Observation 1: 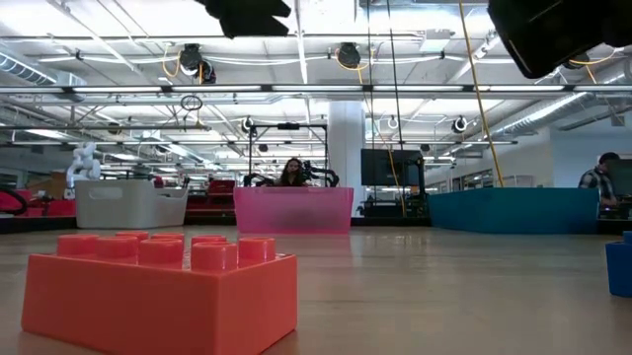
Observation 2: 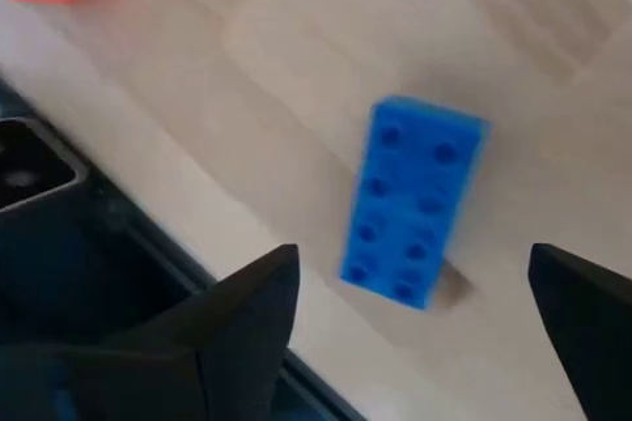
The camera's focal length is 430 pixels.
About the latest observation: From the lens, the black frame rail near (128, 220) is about twenty-one centimetres away.
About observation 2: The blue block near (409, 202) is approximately three centimetres in width.
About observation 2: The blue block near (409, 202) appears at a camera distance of thirteen centimetres.
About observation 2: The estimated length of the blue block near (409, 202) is six centimetres.
